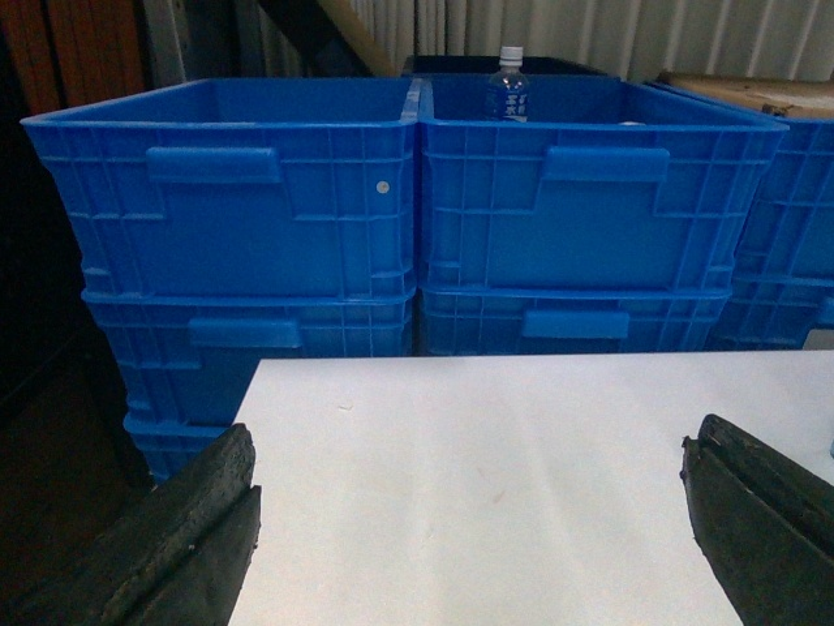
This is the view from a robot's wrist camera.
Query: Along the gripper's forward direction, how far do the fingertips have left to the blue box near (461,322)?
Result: 38.5cm
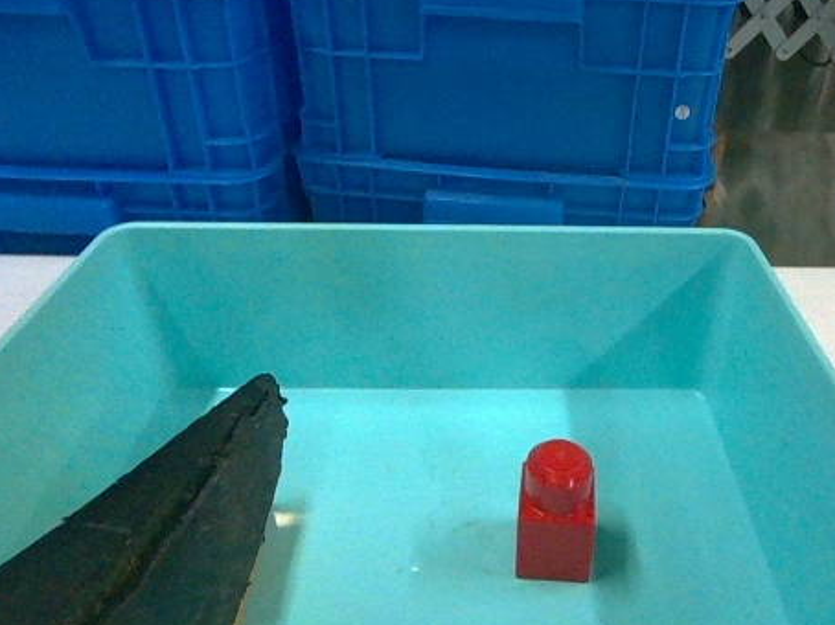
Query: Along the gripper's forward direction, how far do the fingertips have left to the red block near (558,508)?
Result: 11.6cm
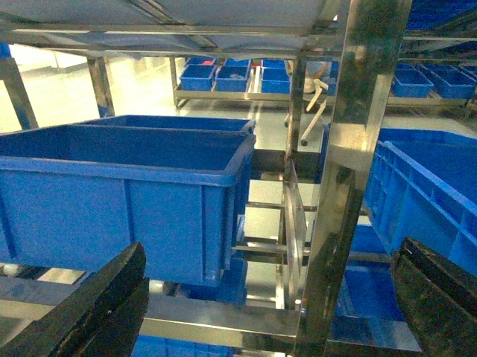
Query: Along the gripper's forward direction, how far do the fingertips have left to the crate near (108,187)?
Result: 26.0cm
